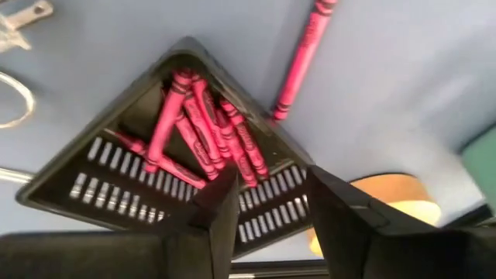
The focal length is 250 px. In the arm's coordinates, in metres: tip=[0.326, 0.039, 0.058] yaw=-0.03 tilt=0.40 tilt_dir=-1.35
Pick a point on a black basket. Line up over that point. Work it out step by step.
Black basket: pixel (101, 193)
Where the gripper would land: (253, 96)
Error right in the picture ≈ -0.093 m
Error up in the picture ≈ -0.036 m
Picture right, in the arm's axes = (cos(yaw), sin(yaw)) = (cos(-0.03), sin(-0.03)) = (1.000, -0.030)
Picture up, in the arm's axes = (-sin(yaw), cos(yaw)) = (0.030, 1.000)
Move = error right × picture right + error up × picture up = -0.093 × (1.000, -0.030) + (-0.036) × (0.030, 1.000) = (-0.094, -0.033) m
New position = tip + move = (0.326, 0.039) + (-0.094, -0.033) = (0.232, 0.006) m
Length of the move = √((-0.094)² + (-0.033)²) = 0.100 m
Lined up already (within 0.02 m)? 0.100 ≥ 0.02, so no
